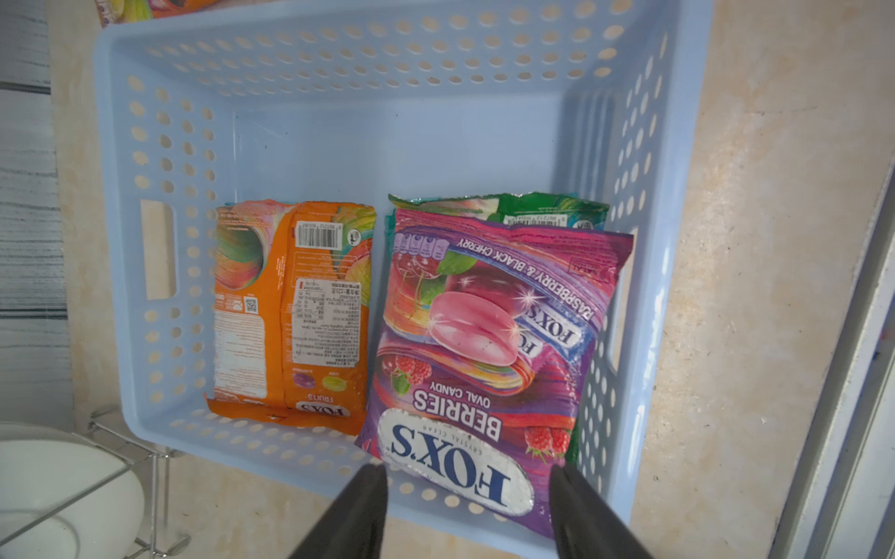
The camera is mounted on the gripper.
Measured across, the orange candy bag located at (306, 292) comes to 12.1cm.
